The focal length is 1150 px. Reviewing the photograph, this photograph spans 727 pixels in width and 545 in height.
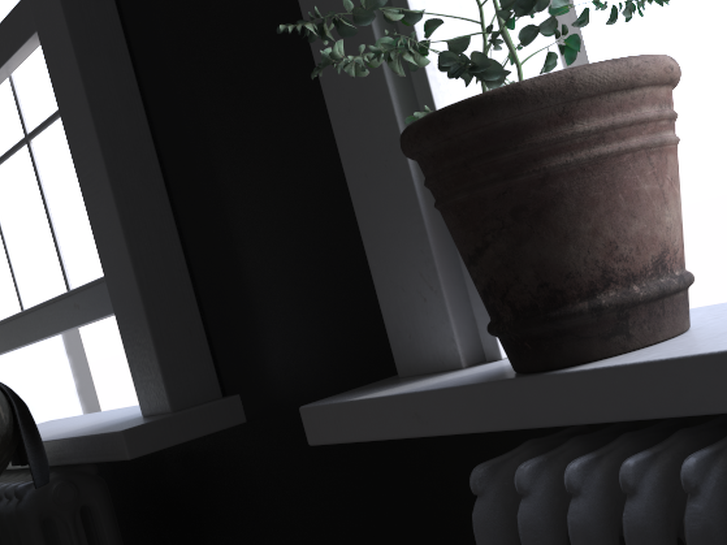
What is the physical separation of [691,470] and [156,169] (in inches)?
74.3

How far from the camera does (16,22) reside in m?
3.04

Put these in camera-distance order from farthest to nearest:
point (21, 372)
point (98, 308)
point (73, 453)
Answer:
point (21, 372) > point (98, 308) > point (73, 453)

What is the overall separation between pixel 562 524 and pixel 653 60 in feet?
1.85

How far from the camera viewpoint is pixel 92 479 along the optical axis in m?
3.09

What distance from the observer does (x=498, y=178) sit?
136 cm

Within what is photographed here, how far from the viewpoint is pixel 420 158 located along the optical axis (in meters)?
1.47

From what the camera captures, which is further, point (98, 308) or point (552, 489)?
point (98, 308)

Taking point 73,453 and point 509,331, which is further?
point 73,453

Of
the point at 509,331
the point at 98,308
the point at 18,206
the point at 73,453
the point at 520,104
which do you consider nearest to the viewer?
the point at 520,104

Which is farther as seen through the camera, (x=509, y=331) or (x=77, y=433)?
(x=77, y=433)

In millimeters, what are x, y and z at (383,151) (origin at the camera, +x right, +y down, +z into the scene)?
(32, -191, 1836)

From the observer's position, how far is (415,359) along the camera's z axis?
6.17 feet

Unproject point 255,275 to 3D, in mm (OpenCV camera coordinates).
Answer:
(-233, 6, 2538)

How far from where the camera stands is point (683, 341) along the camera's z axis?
1.34m

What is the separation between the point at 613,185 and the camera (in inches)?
53.1

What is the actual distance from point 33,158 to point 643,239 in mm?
2369

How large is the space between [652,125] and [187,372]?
5.30ft

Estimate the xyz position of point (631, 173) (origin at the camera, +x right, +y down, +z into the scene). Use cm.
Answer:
(32, -12, 136)

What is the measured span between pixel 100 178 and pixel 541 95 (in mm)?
1646

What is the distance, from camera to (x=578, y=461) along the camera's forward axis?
1.29 meters

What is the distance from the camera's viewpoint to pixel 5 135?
3.51 meters

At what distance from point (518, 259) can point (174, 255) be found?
1.52m
